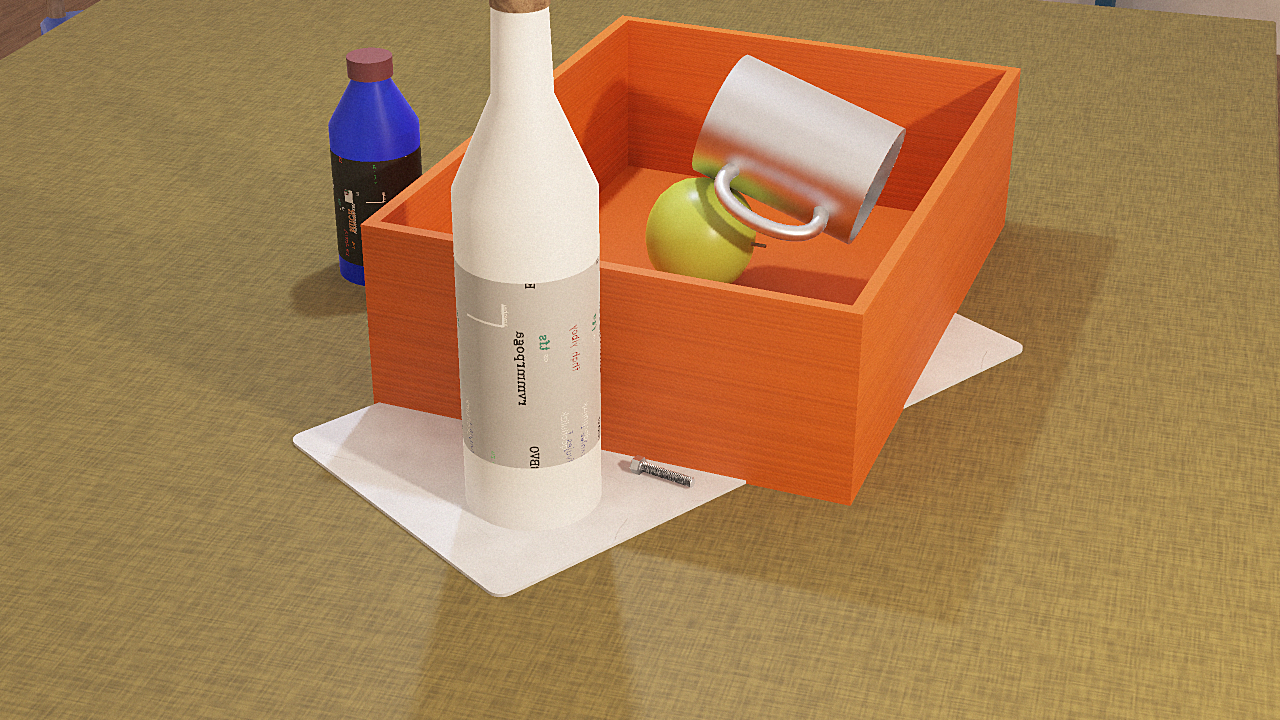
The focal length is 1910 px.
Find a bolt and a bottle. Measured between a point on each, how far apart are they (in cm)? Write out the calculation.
Bolt: pixel (659, 471), depth ≈ 107.7 cm
Bottle: pixel (527, 292), depth ≈ 96.5 cm
Difference across the image ≈ 11.9 cm
Depth difference = 107.7 − 96.5 = 11.2 cm
Total distance = √(difference across the image² + depth difference²) = √(11.9² + 11.2²) = 16.3 cm
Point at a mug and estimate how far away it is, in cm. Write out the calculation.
Location: (794, 153)
Edges: (757, 231), (823, 90)
Span in pixels = √((823 − 757)² + (231 − 90)²) = 156 px
Actual span ≈ 10.4 cm
Depth = focal length × actual span ÷ span in pixels = 1910 × 10.4 ÷ 156 = 127.3 cm
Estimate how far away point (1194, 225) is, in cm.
138.7
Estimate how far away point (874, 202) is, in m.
1.275
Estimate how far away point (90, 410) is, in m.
1.151
